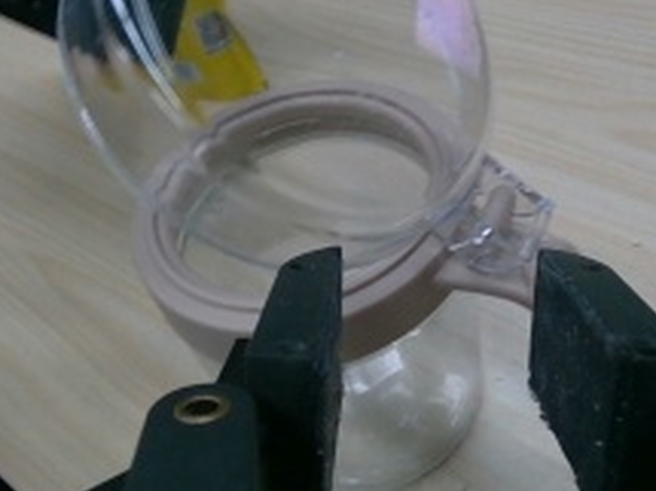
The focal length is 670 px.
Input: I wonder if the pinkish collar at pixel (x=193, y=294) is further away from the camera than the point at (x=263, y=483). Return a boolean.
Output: True
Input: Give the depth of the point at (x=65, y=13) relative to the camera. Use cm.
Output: I'd say 11.9 cm.
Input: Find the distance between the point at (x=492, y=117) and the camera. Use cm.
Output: I'd say 29.9 cm.
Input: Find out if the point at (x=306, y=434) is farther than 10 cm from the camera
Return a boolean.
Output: False
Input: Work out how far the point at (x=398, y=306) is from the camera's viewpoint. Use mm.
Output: The camera is 135 mm from the point at (x=398, y=306).
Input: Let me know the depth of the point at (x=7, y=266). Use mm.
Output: Maybe 299 mm.
